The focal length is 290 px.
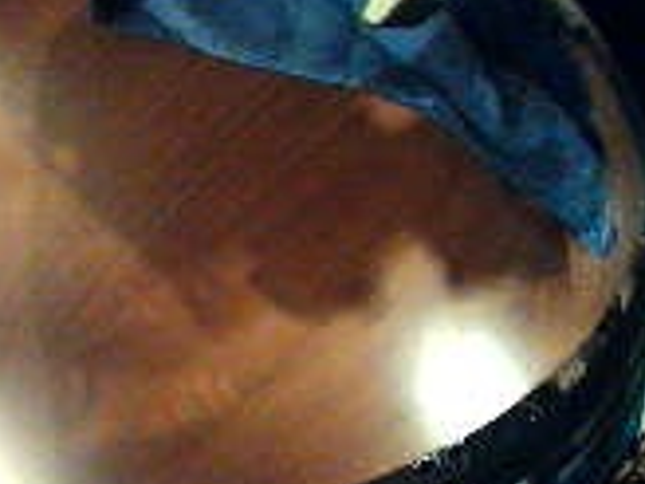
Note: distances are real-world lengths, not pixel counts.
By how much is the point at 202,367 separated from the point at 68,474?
131 millimetres

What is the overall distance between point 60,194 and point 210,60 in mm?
86

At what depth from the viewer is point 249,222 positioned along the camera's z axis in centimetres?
10.3

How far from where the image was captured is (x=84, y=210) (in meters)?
0.10

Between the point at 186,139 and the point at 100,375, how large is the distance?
0.11m

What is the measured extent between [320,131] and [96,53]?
103mm

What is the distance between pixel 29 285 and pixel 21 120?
0.09 meters

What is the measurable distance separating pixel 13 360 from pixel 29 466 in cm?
9.3

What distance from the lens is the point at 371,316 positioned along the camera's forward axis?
10.7cm

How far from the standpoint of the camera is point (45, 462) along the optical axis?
3.58 inches

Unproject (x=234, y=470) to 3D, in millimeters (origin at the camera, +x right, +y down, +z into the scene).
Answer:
(-28, 98, 102)

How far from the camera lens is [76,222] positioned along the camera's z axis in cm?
9.7

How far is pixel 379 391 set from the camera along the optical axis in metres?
0.11

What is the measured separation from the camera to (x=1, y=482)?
0.276 ft

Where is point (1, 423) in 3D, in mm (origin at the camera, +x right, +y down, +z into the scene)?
(-201, 119, 88)

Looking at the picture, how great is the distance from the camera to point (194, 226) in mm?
101

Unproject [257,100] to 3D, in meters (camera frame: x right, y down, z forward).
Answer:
(-0.018, -0.051, 0.104)

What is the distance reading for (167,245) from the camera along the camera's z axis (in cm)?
10.1
